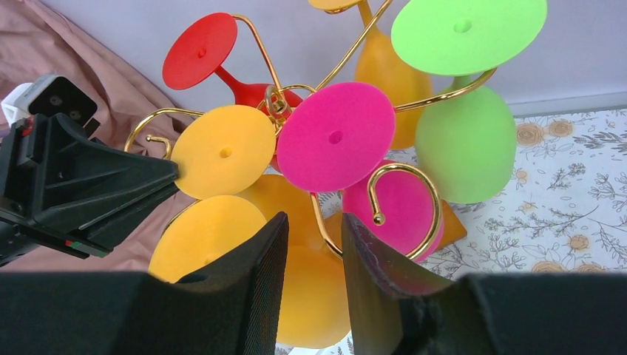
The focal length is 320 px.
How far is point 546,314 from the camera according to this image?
0.101 feet

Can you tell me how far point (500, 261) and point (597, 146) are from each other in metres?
0.204

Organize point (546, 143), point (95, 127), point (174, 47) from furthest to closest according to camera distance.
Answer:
point (546, 143), point (95, 127), point (174, 47)

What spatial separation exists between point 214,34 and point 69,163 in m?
0.142

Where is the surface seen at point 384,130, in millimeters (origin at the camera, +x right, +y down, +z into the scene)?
(36, -26, 167)

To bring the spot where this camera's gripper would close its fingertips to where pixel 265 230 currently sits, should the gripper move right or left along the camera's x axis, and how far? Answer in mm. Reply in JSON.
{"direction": "left", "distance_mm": 19}

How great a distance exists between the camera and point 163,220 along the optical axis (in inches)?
26.48

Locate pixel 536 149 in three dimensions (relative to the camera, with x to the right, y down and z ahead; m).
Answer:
(0.314, -0.045, 0.453)

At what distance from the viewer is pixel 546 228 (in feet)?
1.336

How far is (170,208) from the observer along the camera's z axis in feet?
2.223

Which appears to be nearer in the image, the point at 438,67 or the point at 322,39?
the point at 438,67

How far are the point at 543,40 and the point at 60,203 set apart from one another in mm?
527

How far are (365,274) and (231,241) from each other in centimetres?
9.9

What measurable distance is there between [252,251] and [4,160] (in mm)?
216

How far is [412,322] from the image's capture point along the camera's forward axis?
0.048 m

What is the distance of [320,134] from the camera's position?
18.1 cm

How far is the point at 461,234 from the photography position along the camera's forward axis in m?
0.441

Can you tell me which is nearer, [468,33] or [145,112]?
[468,33]

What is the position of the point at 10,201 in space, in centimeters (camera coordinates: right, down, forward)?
(-18.1, 1.2, 18.7)

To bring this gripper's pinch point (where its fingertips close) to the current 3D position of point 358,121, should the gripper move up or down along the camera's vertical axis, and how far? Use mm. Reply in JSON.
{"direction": "up", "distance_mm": 51}

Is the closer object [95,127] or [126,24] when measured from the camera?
[95,127]

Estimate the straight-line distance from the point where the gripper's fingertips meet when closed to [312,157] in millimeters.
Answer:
42

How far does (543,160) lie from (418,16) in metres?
0.379

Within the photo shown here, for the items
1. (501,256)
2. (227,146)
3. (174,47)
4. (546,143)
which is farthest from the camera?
(546,143)

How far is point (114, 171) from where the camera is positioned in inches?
8.29

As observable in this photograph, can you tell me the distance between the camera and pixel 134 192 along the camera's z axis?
20.4 cm

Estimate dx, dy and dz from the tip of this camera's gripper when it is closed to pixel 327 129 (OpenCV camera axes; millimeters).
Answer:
(7, -48, 31)
